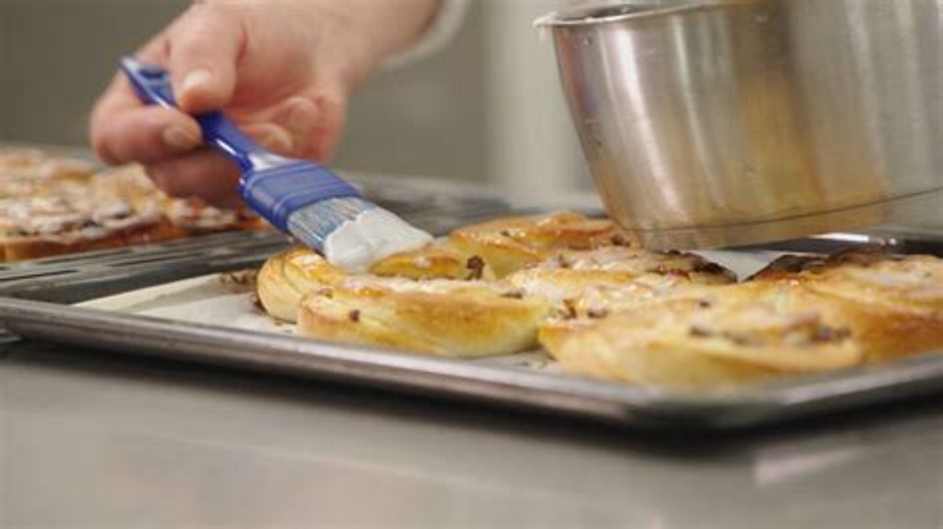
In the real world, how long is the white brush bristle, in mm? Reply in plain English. Somewhere around 60 mm.
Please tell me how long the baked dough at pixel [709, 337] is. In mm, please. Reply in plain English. My estimate is 104 mm.
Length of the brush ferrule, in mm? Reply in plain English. It's 47 mm long.
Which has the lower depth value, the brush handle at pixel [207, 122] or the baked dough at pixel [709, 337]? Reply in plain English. The baked dough, I think.
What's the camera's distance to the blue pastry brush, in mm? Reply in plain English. 1095 mm from the camera.
